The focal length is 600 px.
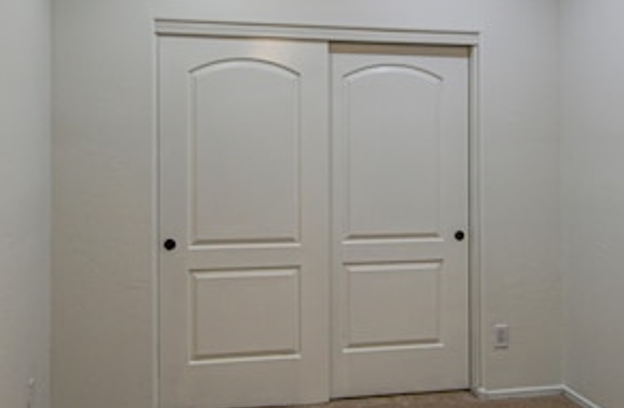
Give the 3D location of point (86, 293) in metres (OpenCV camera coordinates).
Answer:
(-1.09, 0.42, 3.02)

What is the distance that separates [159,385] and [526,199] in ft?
7.20

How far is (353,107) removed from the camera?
10.8ft

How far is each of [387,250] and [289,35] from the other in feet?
4.25

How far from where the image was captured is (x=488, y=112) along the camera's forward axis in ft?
10.9

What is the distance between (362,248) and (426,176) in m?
0.54

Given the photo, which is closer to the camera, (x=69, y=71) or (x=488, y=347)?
(x=69, y=71)

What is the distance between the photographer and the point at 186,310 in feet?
10.5

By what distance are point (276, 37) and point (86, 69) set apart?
963mm

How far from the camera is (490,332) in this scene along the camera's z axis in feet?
11.3

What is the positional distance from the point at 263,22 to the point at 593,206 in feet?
6.53

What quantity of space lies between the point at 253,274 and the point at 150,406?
80 centimetres

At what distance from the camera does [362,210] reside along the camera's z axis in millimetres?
3347

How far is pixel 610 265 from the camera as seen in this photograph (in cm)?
310

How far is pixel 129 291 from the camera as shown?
3.06m

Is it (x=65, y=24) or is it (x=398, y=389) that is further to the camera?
(x=398, y=389)

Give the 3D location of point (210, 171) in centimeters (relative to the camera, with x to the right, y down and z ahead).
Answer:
(-53, -18, 314)

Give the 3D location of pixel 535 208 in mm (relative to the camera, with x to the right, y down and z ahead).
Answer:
(1262, 10, 3424)

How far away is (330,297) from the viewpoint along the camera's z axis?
3.36m

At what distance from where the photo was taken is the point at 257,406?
3.31 m

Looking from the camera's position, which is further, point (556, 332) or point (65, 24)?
point (556, 332)
